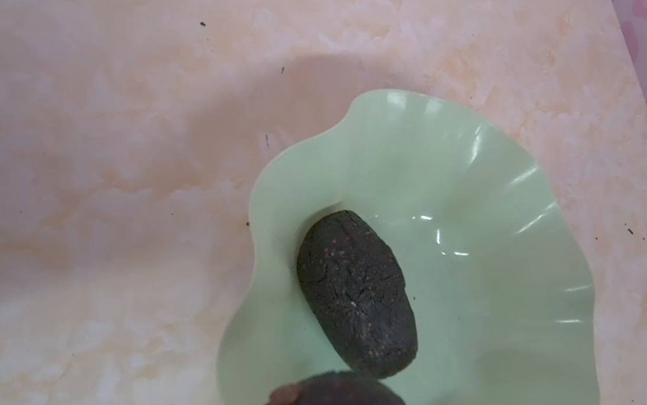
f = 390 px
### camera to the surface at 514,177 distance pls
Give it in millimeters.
242

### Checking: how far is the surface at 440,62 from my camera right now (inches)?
12.6

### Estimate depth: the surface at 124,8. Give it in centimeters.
22.9

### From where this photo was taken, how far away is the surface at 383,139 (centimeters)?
21.3

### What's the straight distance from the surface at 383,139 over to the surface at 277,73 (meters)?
0.088

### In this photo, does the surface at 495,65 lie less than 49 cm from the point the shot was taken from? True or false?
True

